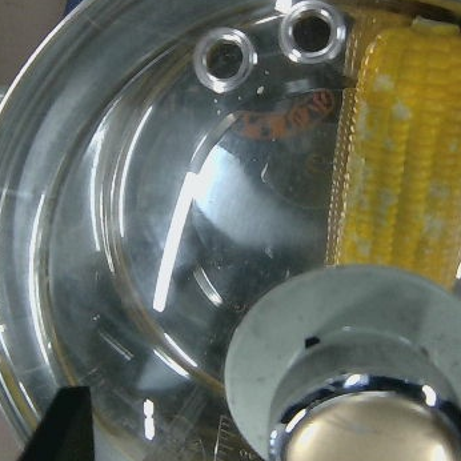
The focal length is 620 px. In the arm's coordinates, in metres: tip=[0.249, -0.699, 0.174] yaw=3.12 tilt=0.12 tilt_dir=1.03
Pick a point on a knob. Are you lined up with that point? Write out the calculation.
Knob: pixel (361, 387)
Where the gripper would land: (276, 396)
Offset right in the picture ≈ 0.019 m
Offset up in the picture ≈ 0.014 m
Picture right, in the arm's axes = (cos(yaw), sin(yaw)) = (cos(3.12), sin(3.12)) = (-1.000, 0.022)
Picture up, in the arm's axes = (-sin(yaw), cos(yaw)) = (-0.022, -1.000)
Move = offset right × picture right + offset up × picture up = 0.019 × (-1.000, 0.022) + 0.014 × (-0.022, -1.000) = (-0.019, -0.014) m
New position = tip + move = (0.249, -0.699) + (-0.019, -0.014) = (0.230, -0.713) m
Distance to move = √((-0.019)² + (-0.014)²) = 0.024 m
Lined up (within 0.02 m)? 0.024 ≥ 0.02, so no
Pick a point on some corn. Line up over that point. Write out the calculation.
Corn: pixel (413, 159)
Where the gripper would land: (276, 396)
Offset right in the picture ≈ 0.049 m
Offset up in the picture ≈ 0.048 m
Picture right, in the arm's axes = (cos(yaw), sin(yaw)) = (cos(3.12), sin(3.12)) = (-1.000, 0.022)
Picture up, in the arm's axes = (-sin(yaw), cos(yaw)) = (-0.022, -1.000)
Move = offset right × picture right + offset up × picture up = 0.049 × (-1.000, 0.022) + 0.048 × (-0.022, -1.000) = (-0.050, -0.047) m
New position = tip + move = (0.249, -0.699) + (-0.050, -0.047) = (0.199, -0.746) m
Distance to move = √((-0.050)² + (-0.047)²) = 0.069 m
Lined up to begin with (within 0.02 m)? 0.069 ≥ 0.02, so no
